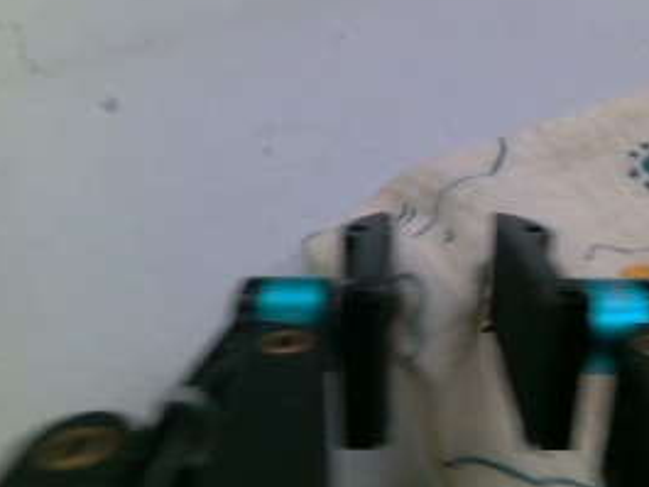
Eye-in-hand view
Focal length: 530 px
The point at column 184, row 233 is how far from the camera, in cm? 15.5
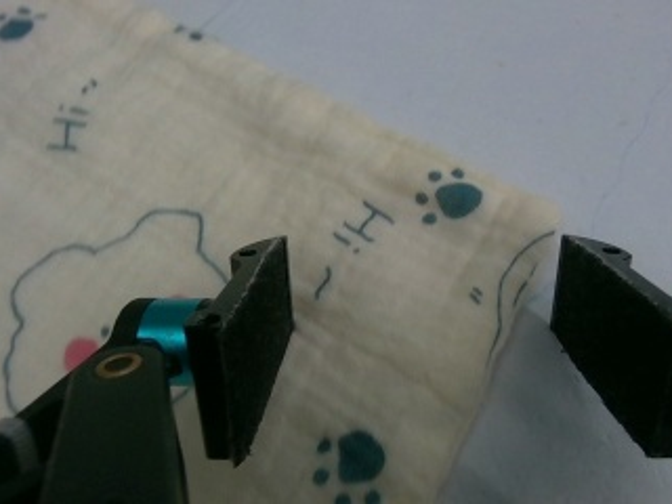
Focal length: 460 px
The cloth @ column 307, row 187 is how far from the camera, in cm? 12.2
